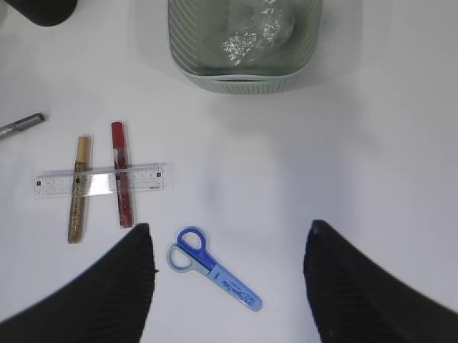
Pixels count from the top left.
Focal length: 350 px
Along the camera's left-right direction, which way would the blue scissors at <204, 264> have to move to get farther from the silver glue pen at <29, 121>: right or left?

right

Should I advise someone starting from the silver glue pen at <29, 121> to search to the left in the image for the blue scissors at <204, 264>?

no

